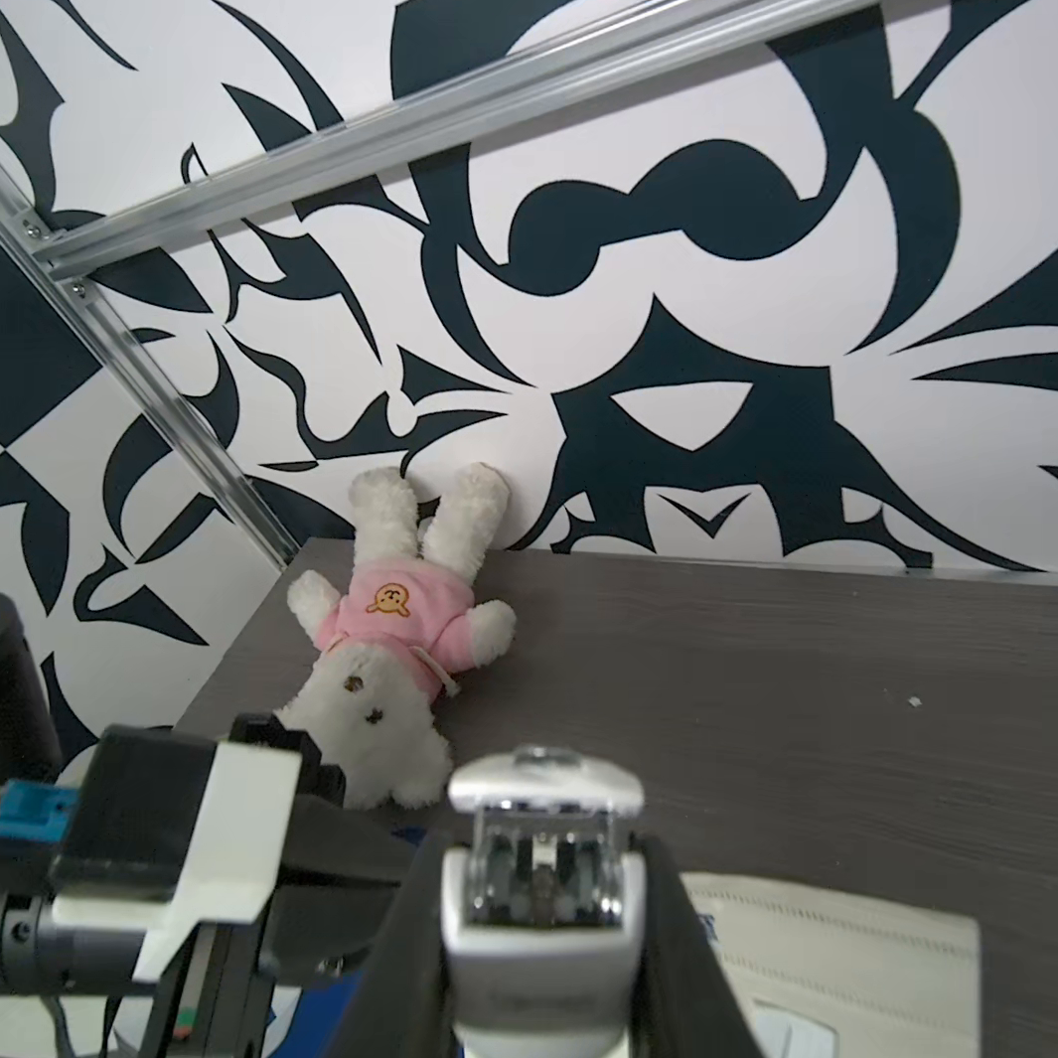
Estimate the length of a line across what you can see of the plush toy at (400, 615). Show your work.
Physical size ≈ 28.8 cm
Edges: (387, 797), (410, 486)
Size in pixels = √((410 - 387)² + (797 - 486)²) = 312 px
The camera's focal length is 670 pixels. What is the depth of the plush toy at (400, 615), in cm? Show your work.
Depth = focal length × physical size / size in pixels = 670 × 28.8 / 312 = 61.8 cm
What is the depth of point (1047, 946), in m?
0.361
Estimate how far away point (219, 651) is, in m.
0.847
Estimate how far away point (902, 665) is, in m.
0.498
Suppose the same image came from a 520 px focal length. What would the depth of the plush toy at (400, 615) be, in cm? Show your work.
Depth = focal length × physical size / size in pixels = 520 × 28.8 / 312 = 48.0 cm
